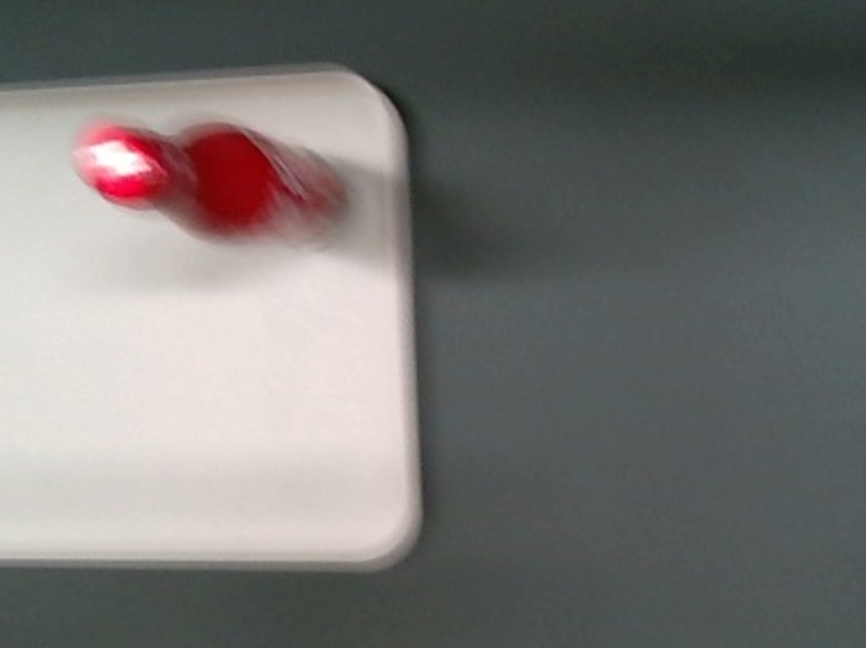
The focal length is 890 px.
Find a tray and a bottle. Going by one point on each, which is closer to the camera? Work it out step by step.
Tray: pixel (95, 415), depth ≈ 50.3 cm
Bottle: pixel (218, 184), depth ≈ 34.9 cm
Depths: 34.9 < 50.3
Closer: bottle
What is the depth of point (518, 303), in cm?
47.9
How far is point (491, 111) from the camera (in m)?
0.468
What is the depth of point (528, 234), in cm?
47.4
